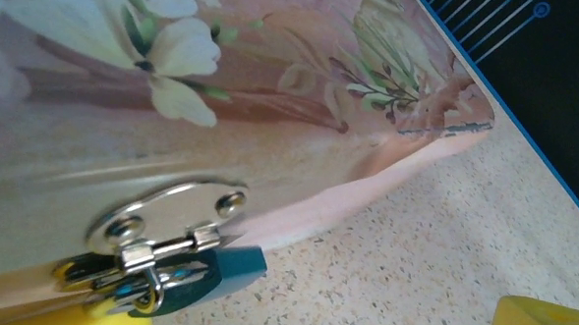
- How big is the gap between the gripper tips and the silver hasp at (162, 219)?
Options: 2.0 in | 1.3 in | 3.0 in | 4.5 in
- 2.0 in
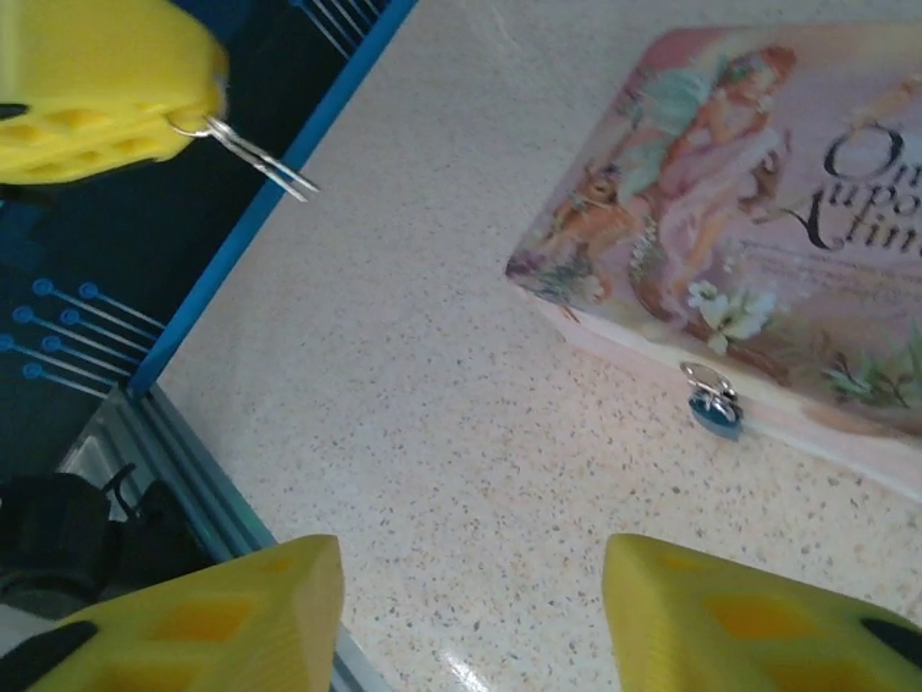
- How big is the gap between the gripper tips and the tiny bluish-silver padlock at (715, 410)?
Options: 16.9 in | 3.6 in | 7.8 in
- 7.8 in
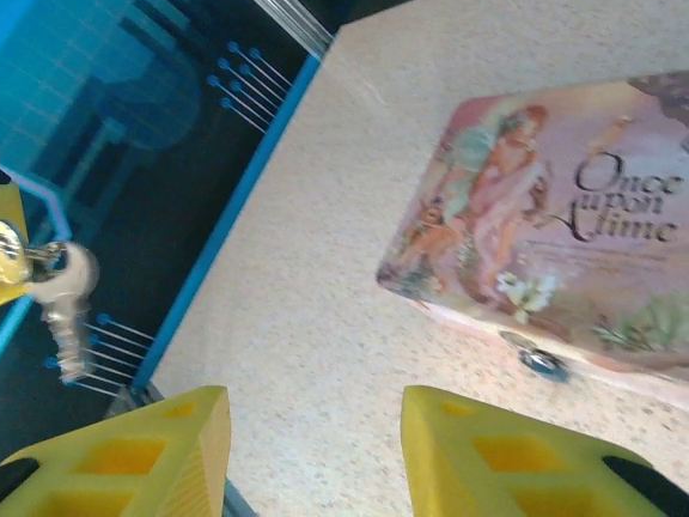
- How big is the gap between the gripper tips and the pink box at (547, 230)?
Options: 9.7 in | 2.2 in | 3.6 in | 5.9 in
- 9.7 in
